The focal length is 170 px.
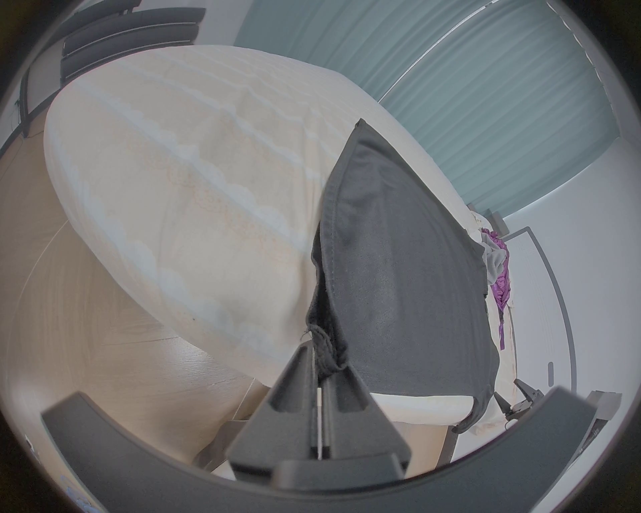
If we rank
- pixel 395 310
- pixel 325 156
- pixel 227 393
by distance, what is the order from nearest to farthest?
pixel 395 310
pixel 325 156
pixel 227 393

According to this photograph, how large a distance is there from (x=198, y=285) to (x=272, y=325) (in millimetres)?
51

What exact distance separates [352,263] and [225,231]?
0.344 feet

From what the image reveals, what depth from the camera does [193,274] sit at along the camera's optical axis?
3.43 inches

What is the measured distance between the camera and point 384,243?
0.191 meters

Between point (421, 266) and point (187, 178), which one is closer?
point (187, 178)

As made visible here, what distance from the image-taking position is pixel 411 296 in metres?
0.191

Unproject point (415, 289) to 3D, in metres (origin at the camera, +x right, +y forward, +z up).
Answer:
(0.121, 0.201, -0.041)

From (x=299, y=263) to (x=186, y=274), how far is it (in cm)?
7.4

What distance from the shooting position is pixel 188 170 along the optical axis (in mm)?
99

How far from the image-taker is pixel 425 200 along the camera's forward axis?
34.9 cm

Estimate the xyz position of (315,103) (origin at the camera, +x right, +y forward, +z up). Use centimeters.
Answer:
(-0.9, 26.9, 29.7)

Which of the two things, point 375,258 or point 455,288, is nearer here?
point 375,258

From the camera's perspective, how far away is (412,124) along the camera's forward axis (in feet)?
3.739

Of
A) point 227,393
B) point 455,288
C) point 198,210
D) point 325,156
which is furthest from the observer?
point 227,393

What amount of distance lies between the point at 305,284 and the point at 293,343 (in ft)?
0.133

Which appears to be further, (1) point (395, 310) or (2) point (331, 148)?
(2) point (331, 148)

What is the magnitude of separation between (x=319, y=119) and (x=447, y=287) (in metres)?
0.361

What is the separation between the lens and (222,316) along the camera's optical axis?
9.1 cm

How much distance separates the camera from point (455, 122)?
968 mm

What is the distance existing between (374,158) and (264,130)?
19.7 centimetres

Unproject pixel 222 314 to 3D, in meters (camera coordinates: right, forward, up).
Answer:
(-0.057, 0.091, -0.034)

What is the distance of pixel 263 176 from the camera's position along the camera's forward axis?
13.4 centimetres
